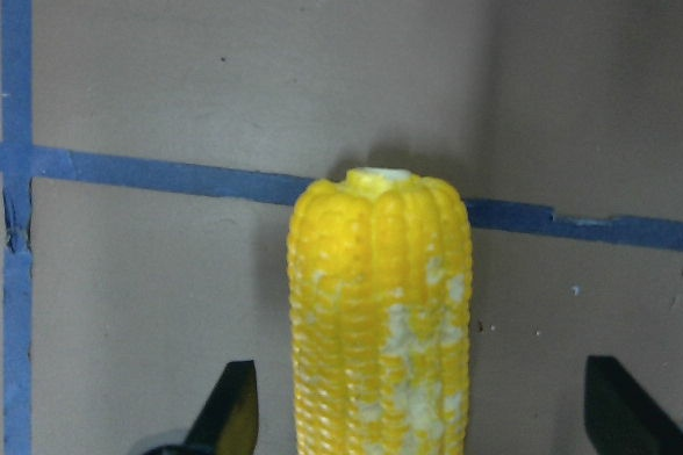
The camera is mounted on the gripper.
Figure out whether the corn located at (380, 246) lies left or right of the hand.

left

